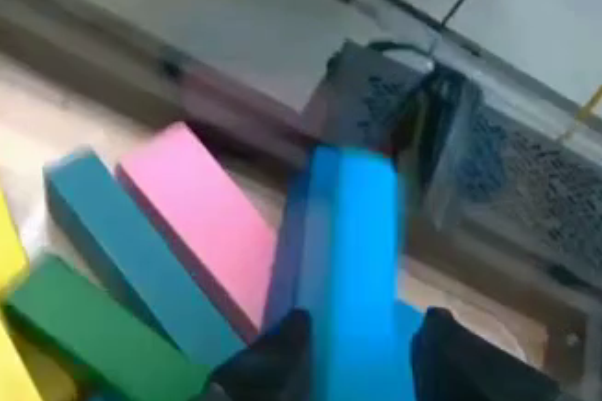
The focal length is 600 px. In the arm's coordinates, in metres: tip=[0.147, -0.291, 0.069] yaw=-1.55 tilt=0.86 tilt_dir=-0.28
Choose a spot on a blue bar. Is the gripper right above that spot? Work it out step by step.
Blue bar: at (354, 291)
Where the gripper would land: (347, 343)
Gap right in the picture ≈ 0.002 m
Gap up in the picture ≈ 0.011 m
Picture right, in the arm's axes = (cos(yaw), sin(yaw)) = (cos(-1.55), sin(-1.55)) = (0.021, -1.000)
Picture up, in the arm's axes = (-sin(yaw), cos(yaw)) = (1.000, 0.021)
Move = gap right × picture right + gap up × picture up = 0.002 × (0.021, -1.000) + 0.011 × (1.000, 0.021) = (0.011, -0.002) m
Target = tip + move = (0.147, -0.291) + (0.011, -0.002) = (0.158, -0.293) m
Distance to move = √(0.011² + (-0.002)²) = 0.011 m
Lined up (within 0.02 m)? 0.011 < 0.02, so yes
